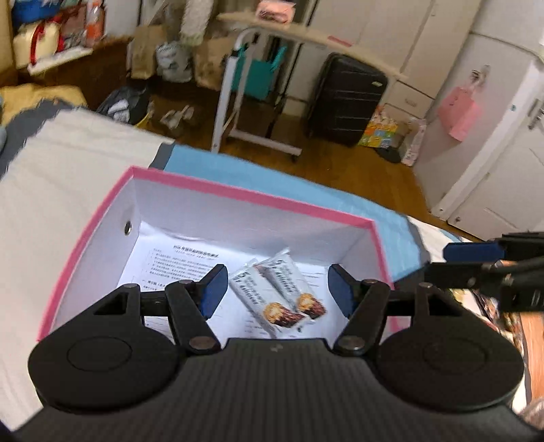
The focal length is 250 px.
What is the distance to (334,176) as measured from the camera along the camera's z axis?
4.234ft

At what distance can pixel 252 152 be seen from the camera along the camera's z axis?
48.18 inches

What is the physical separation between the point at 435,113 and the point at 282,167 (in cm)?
119.0

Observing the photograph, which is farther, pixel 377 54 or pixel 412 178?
pixel 412 178

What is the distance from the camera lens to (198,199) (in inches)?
10.48

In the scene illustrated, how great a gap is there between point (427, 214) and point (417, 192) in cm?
19.1

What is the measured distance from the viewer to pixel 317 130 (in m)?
1.47

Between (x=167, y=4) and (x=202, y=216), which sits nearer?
(x=202, y=216)

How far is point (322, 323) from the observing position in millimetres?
287

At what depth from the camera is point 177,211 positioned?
282 mm

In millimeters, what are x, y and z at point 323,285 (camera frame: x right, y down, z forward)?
(65, 101, 327)

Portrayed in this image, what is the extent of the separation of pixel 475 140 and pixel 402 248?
114.7 centimetres

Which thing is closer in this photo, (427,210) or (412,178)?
(427,210)

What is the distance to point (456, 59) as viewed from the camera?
1169 mm

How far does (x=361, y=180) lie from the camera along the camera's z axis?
1.35 metres

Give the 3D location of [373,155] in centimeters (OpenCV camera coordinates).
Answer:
(65.5, -36.4, 158.4)

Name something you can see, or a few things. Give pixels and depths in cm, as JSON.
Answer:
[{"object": "pink-rimmed box", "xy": [245, 195], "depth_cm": 26.0}, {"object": "printed sheet", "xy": [177, 258], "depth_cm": 29.9}]

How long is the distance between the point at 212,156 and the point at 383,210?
0.35 m
